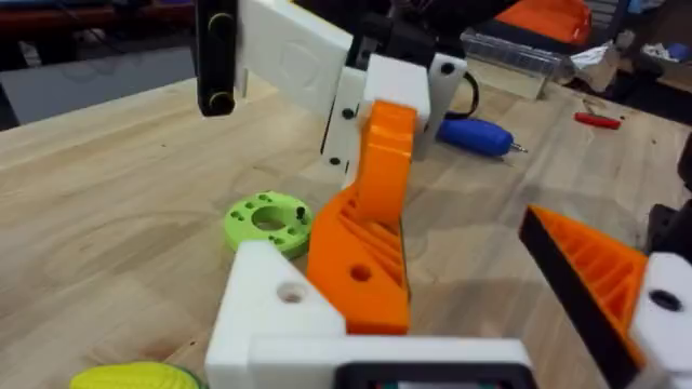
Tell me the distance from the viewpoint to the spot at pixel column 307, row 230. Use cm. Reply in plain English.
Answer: The spot at pixel column 307, row 230 appears at a camera distance of 38.7 centimetres.
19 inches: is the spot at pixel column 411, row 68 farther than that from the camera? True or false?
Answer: false
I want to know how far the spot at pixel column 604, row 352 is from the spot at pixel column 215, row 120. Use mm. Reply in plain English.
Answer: The spot at pixel column 604, row 352 and the spot at pixel column 215, row 120 are 556 millimetres apart.
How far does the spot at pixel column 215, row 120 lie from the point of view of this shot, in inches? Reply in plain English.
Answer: From the viewpoint of this photo, the spot at pixel column 215, row 120 is 22.8 inches away.
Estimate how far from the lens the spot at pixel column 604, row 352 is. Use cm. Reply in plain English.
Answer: Relative to the camera, the spot at pixel column 604, row 352 sits at a depth of 11.6 centimetres.
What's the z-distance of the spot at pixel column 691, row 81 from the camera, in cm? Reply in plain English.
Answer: The spot at pixel column 691, row 81 sits 121.8 centimetres from the camera.
